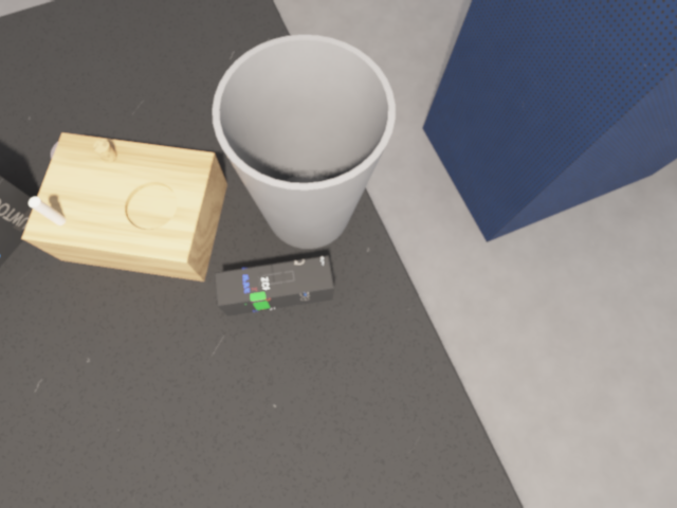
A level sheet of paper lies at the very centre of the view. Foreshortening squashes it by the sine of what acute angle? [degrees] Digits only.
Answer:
72
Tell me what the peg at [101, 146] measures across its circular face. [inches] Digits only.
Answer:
0.4
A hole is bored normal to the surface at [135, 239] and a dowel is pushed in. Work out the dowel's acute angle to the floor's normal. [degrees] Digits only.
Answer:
0
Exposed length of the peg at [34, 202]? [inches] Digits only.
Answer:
1.0
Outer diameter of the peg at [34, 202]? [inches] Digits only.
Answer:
0.2
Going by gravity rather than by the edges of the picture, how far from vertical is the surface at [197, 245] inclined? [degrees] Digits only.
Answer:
0
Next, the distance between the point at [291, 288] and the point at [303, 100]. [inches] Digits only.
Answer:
4.2
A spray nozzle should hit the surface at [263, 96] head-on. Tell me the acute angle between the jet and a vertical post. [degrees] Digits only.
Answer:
83
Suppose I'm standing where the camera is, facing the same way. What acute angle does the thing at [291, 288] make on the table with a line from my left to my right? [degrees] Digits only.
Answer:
10
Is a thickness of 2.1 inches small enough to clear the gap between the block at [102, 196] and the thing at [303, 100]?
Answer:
no
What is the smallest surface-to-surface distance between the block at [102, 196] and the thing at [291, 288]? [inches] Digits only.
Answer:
0.6
